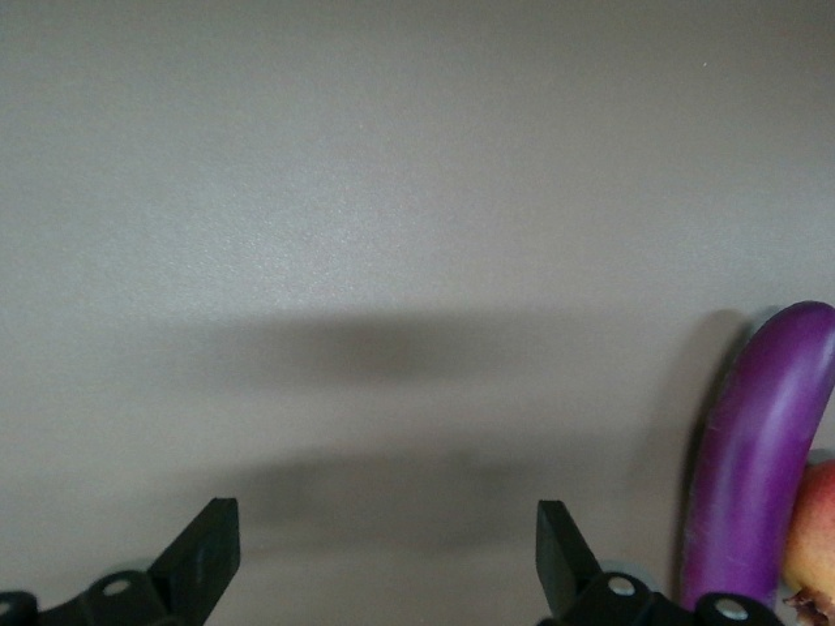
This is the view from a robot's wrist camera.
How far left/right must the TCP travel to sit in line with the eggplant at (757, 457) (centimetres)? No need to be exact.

right: 15cm

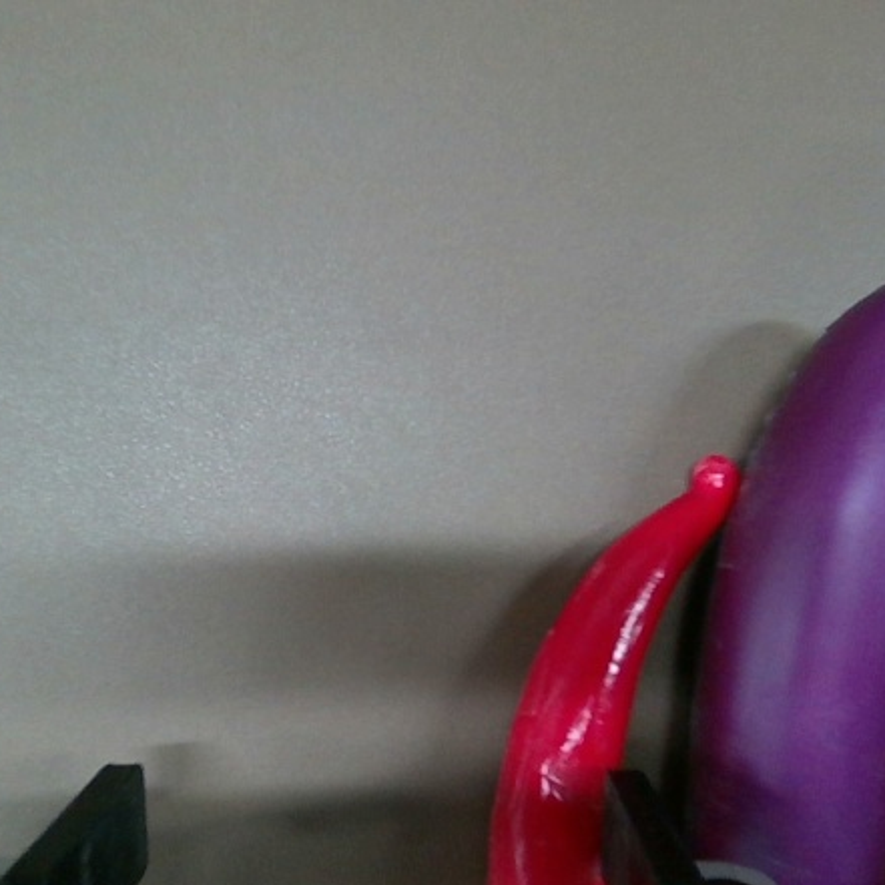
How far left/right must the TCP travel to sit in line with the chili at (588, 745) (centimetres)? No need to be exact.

right: 4cm

